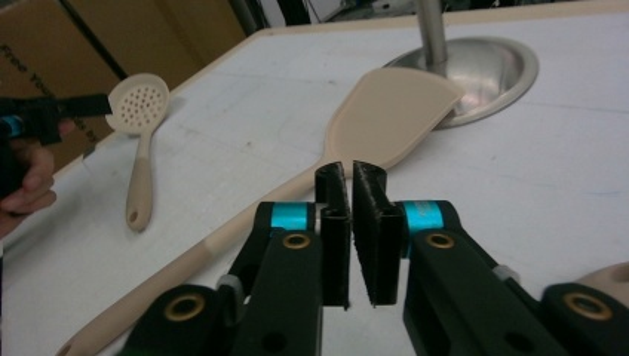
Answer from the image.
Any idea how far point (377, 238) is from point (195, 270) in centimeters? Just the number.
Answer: 18.8
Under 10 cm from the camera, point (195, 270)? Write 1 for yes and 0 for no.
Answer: 0
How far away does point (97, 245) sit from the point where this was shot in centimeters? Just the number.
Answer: 30.8
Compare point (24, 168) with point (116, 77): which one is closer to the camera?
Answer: point (24, 168)
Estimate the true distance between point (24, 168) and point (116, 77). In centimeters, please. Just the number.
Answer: 166.8
